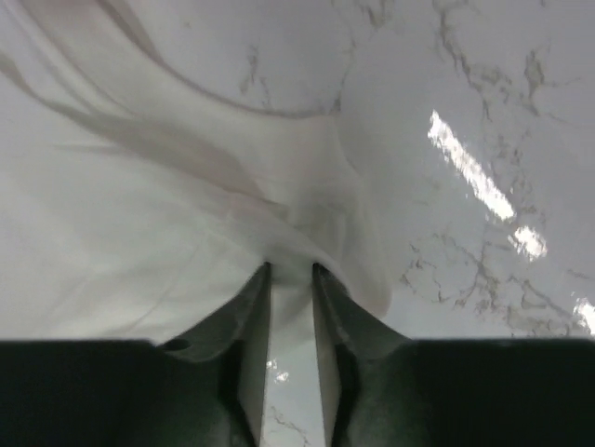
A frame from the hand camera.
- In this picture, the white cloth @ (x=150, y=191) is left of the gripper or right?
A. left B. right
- A
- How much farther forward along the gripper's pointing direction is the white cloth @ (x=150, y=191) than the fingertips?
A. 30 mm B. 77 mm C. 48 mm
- A
